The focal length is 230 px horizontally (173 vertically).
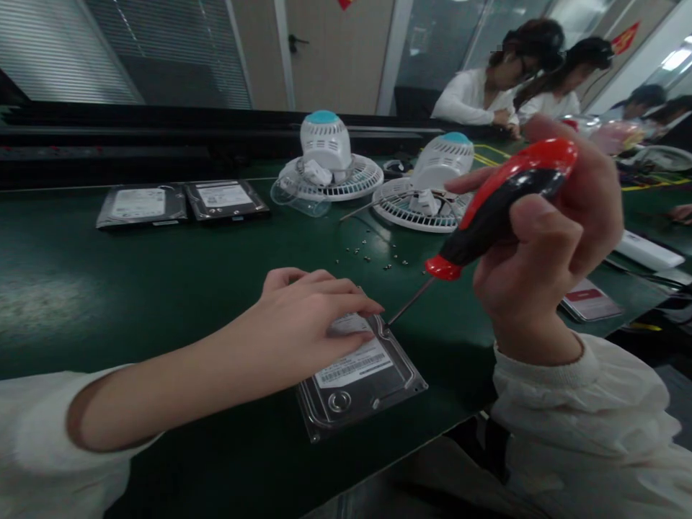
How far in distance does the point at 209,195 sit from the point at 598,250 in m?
0.475

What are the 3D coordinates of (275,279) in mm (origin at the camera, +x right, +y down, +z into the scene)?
(-58, 23, 194)

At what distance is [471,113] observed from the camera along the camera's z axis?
3.199 feet

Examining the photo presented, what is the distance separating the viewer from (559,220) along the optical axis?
85 millimetres

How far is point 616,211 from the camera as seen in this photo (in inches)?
3.71

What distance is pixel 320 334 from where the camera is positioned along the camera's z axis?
14.6cm

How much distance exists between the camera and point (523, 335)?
139mm

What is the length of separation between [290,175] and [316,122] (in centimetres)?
12.4

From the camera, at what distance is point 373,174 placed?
472 millimetres

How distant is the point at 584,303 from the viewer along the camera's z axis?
0.267 meters

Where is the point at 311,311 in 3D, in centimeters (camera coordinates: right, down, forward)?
(-2.1, 4.4, 14.4)

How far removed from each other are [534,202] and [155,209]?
458 mm

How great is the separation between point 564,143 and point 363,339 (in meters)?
0.198

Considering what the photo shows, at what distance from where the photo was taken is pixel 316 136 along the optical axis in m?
0.394

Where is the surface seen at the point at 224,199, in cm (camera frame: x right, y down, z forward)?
(-19.4, -12.7, 39.8)

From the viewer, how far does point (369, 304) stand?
0.184 meters
